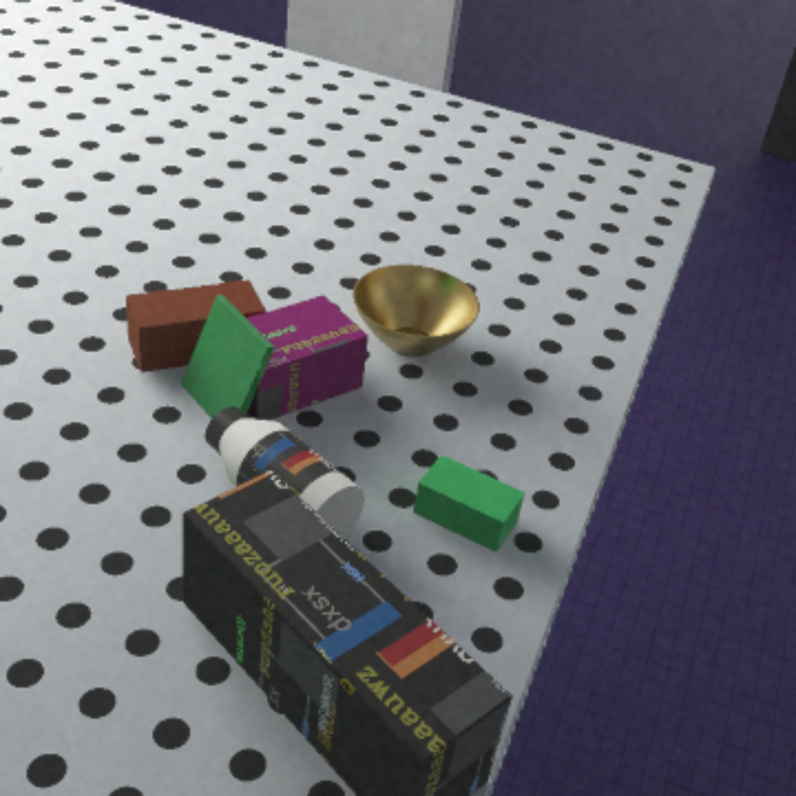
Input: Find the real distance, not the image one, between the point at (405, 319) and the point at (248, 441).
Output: approximately 9in
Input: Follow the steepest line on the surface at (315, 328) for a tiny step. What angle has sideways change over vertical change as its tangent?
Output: approximately 90°
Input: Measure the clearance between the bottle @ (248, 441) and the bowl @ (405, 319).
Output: approximately 5in
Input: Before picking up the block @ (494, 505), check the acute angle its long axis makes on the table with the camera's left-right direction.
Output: approximately 29°
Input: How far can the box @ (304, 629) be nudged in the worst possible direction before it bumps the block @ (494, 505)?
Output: approximately 4in
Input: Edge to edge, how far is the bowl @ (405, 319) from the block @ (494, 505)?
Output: approximately 4in
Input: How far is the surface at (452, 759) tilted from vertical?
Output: approximately 0°
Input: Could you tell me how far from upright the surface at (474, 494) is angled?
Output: approximately 89°
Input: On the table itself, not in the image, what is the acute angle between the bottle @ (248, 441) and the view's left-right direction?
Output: approximately 45°
